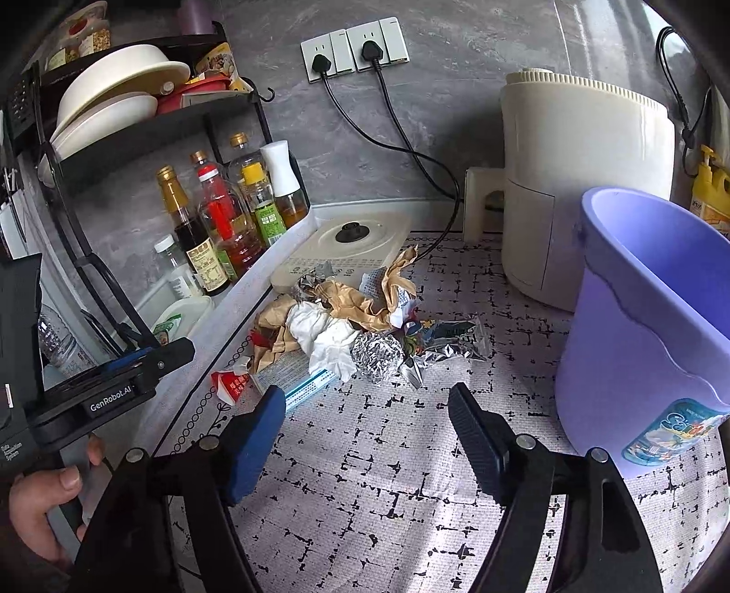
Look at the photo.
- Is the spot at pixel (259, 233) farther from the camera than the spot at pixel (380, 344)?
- yes
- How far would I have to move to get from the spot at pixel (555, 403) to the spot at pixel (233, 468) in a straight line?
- approx. 24.5 cm
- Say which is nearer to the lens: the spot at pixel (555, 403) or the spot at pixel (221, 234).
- the spot at pixel (555, 403)
